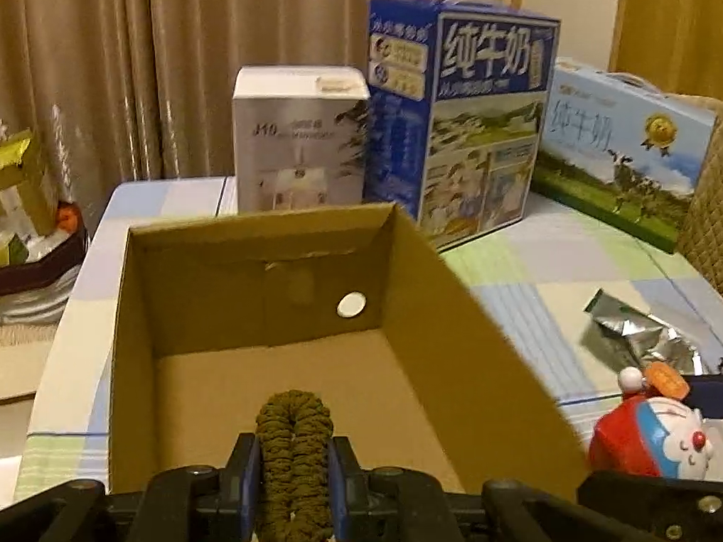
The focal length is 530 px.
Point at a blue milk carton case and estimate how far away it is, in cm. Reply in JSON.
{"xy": [461, 117], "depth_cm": 49.4}
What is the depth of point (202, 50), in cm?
139.0
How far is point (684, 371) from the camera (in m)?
0.399
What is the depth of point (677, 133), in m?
0.536
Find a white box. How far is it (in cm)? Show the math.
Pixel: (301, 135)
Opposite edges: (233, 139), (365, 139)
Span in the image = 365 - 233 = 132 px
True span ≈ 13.3 cm
Depth = focal length * true span / span in the image = 530 * 13.3 / 132 = 53.4 cm
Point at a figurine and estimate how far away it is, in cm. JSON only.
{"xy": [666, 445], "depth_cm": 13.2}
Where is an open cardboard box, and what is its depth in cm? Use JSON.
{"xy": [418, 302], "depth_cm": 39.7}
